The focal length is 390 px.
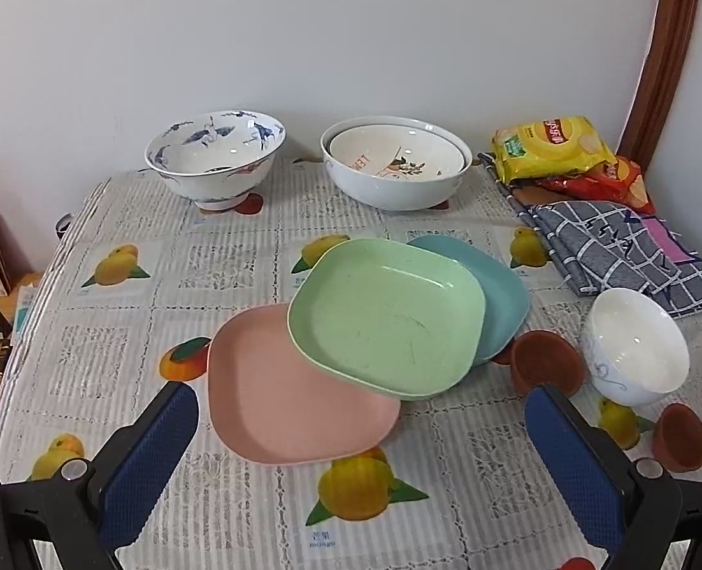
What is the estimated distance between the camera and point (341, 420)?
0.936 ft

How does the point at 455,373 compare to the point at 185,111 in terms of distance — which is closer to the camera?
the point at 455,373

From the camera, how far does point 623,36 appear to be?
0.470 m

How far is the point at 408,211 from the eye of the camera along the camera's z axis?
0.485 m

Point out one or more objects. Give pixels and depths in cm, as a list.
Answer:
- fruit-print tablecloth [254, 525]: 22.7 cm
- green plate [386, 316]: 32.3 cm
- pink plate [279, 404]: 29.2 cm
- teal plate [496, 289]: 38.3 cm

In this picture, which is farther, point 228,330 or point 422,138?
point 422,138

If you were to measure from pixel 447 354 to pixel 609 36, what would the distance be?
646mm

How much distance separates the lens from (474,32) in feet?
1.564

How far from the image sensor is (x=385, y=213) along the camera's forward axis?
1.585 feet

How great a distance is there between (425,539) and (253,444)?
0.141 m

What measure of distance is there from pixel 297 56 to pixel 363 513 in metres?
0.541

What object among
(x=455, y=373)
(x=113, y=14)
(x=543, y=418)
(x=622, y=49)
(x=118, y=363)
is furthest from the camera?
(x=622, y=49)

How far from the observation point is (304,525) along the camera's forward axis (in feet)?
0.760

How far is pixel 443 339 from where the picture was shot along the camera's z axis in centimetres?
30.4

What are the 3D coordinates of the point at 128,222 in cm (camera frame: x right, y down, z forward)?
(-28.8, -7.9, 44.5)

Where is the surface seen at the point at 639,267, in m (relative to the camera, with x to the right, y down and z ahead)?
(0.363, -0.020, 0.397)

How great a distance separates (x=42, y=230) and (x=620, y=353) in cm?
91.6

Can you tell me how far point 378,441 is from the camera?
0.253 meters
